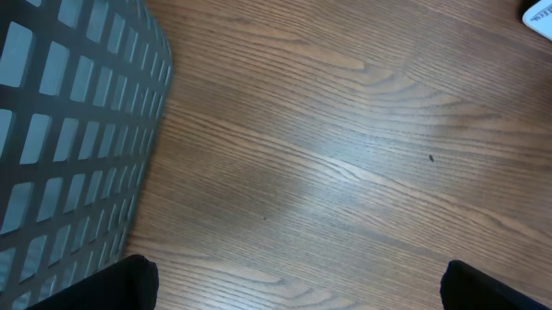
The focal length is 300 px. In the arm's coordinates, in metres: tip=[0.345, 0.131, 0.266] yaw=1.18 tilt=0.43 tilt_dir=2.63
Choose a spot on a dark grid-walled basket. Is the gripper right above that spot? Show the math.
Dark grid-walled basket: at (87, 64)
Where the gripper would land: (283, 188)
Offset right in the picture: about -0.122 m
Offset up in the picture: about 0.091 m
Picture right, in the arm's axes = (cos(yaw), sin(yaw)) = (cos(1.18), sin(1.18)) = (0.381, 0.925)
Picture up, in the arm's axes = (-sin(yaw), cos(yaw)) = (-0.925, 0.381)
Move = offset right * picture right + offset up * picture up = -0.122 * (0.381, 0.925) + 0.091 * (-0.925, 0.381) = (-0.131, -0.078) m
Target = tip + move = (0.345, 0.131) + (-0.131, -0.078) = (0.214, 0.053) m
Length of the move = sqrt((-0.131)^2 + (-0.078)^2) = 0.152 m
Lined up (within 0.02 m)? 0.152 >= 0.02, so no
